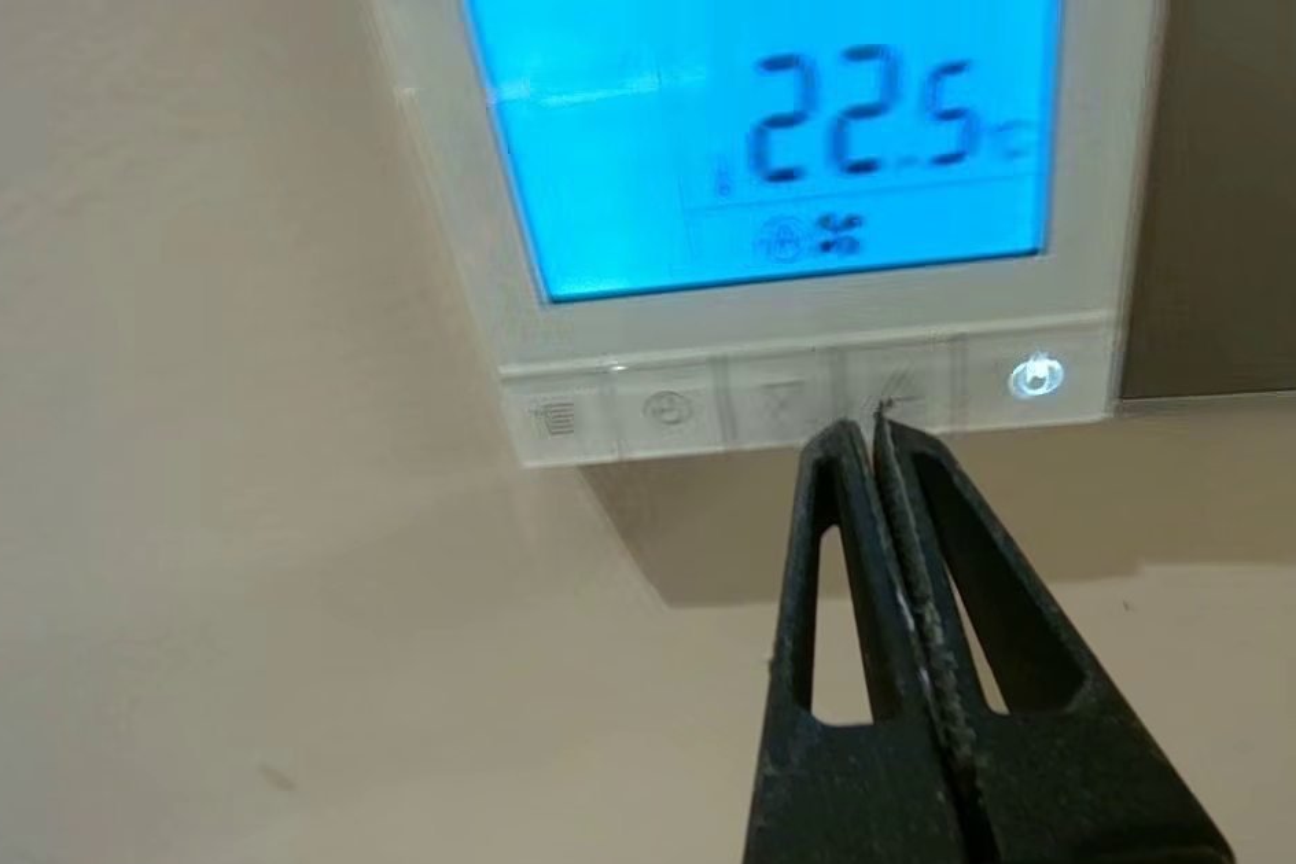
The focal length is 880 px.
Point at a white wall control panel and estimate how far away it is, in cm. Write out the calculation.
Position in the image: (1107, 177)
Opposite edges: (445, 233), (1134, 233)
Size in the image = 1134 - 445 = 689 px
Physical size ~ 8.9 cm
Depth = focal length * physical size / size in the image = 880 * 8.9 / 689 = 11.4 cm
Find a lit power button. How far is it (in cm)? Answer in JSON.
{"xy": [1037, 378], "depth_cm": 12.3}
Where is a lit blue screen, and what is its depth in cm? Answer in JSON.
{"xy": [764, 136], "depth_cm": 10.7}
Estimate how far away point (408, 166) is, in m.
0.130
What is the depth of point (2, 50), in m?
0.124
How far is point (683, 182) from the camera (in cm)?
11.1
